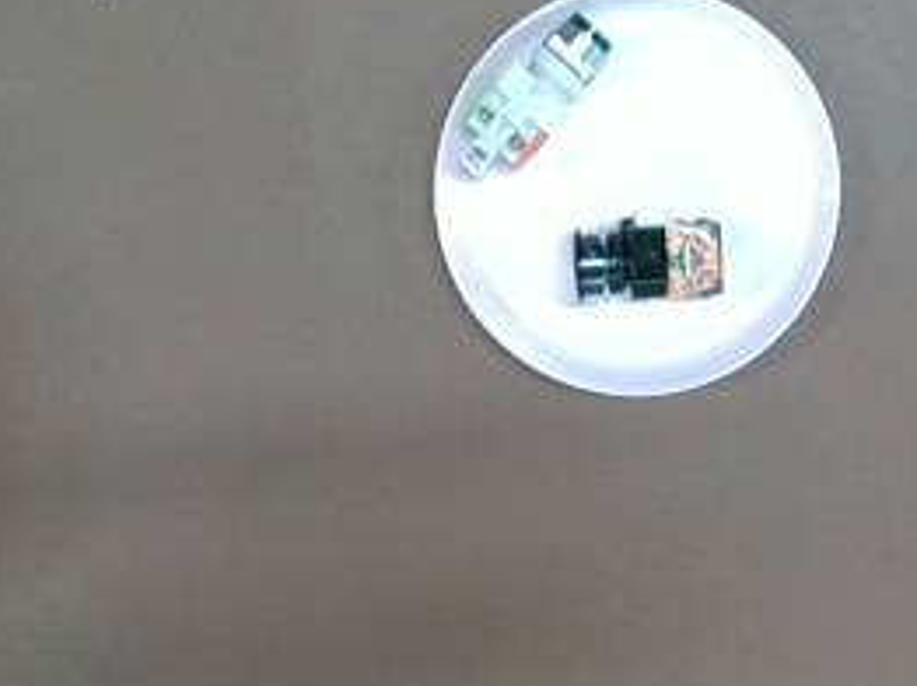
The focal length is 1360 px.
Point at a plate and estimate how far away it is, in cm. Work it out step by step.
Pixel: (701, 124)
Edge pixels: (435, 189), (838, 189)
Apparent span = 838 - 435 = 403 px
Real span ~ 18.4 cm
Distance = focal length * real span / apparent span = 1360 * 18.4 / 403 = 62.1 cm
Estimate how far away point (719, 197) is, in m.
0.629
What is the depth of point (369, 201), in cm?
63.5
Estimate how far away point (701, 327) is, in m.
0.639
